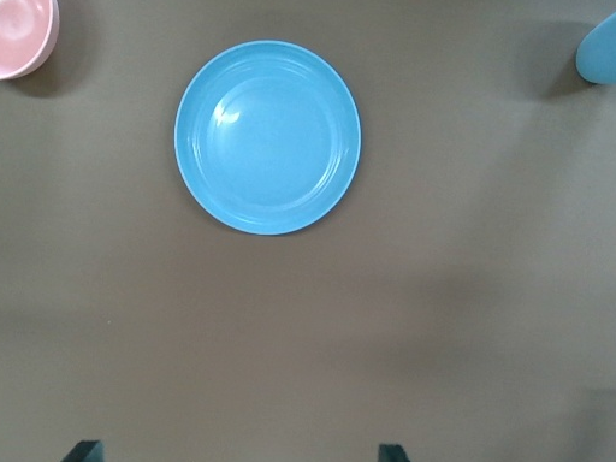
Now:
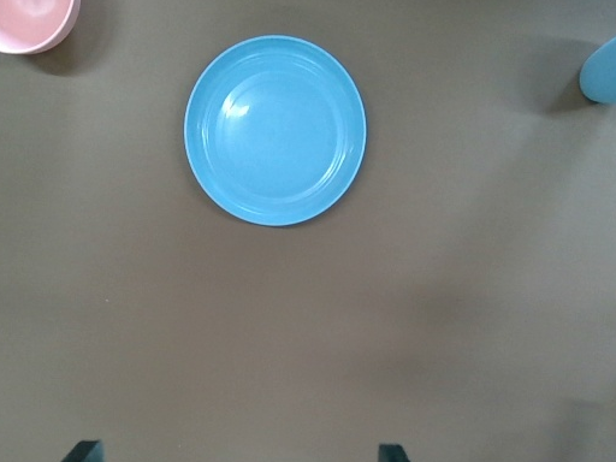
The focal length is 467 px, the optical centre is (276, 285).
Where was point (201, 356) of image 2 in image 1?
[209, 371]
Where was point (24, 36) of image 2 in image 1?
[5, 61]
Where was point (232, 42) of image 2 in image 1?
[217, 51]
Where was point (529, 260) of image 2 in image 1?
[537, 250]
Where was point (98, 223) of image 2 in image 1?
[94, 244]
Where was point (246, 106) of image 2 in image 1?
[236, 114]
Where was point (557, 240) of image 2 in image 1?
[564, 227]
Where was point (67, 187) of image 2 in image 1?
[61, 210]
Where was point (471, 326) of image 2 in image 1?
[481, 321]
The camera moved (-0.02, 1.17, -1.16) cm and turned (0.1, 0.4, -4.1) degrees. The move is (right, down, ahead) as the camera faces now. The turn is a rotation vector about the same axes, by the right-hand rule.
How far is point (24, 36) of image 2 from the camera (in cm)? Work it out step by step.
Match in image 1: (5, 61)
Lens distortion: small
Without the rotation = (5, 61) rotated by (-0.1, -0.4, 4.1) degrees = (18, 42)
Disparity in x = 18 - 24 = -6 px, too small to triangulate
Depth: about 49.5 cm
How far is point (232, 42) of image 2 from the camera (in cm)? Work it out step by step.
Match in image 1: (217, 51)
Lens distortion: small
Without the rotation = (217, 51) rotated by (-0.1, -0.4, 4.1) degrees = (231, 48)
Disparity in y = 48 - 42 = 6 px, too small to triangulate
Depth: about 51.0 cm
